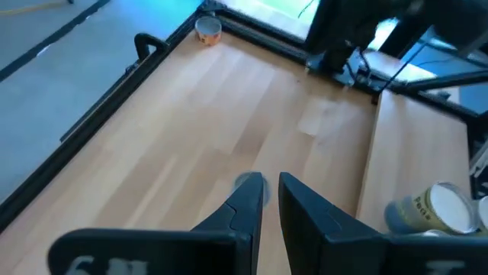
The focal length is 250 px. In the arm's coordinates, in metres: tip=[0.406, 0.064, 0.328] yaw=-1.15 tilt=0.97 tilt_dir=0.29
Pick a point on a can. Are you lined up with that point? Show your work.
Can: pixel (439, 210)
Going straight down, the gripper lands at: (214, 273)
Error right in the image: about 0.283 m
Error up in the image: about 0.063 m
Image right, in the arm's axes = (cos(yaw), sin(yaw)) = (cos(-1.15), sin(-1.15)) = (0.408, -0.913)
Image up, in the arm's axes = (-sin(yaw), cos(yaw)) = (0.913, 0.408)
Move = error right * image right + error up * image up = 0.283 * (0.408, -0.913) + 0.063 * (0.913, 0.408) = (0.173, -0.233) m
New position = tip + move = (0.406, 0.064) + (0.173, -0.233) = (0.579, -0.169) m
Distance to move = sqrt(0.173^2 + (-0.233)^2) = 0.290 m
Lined up (within 0.02 m)? 0.290 >= 0.02, so no
